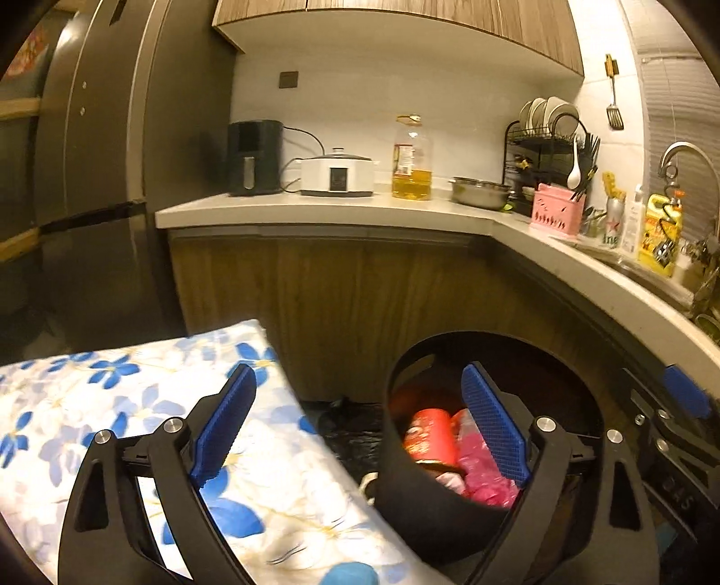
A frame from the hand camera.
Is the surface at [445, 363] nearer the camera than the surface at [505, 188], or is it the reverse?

The surface at [445, 363]

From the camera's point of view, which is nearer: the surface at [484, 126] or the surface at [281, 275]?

The surface at [281, 275]

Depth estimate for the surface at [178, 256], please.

0.715 metres

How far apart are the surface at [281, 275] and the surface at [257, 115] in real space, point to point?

0.830 metres

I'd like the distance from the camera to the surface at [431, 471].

0.242 metres

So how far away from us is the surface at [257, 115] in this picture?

1.004 metres

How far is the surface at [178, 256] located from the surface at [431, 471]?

0.839 metres

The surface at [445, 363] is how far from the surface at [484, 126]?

1.234 metres

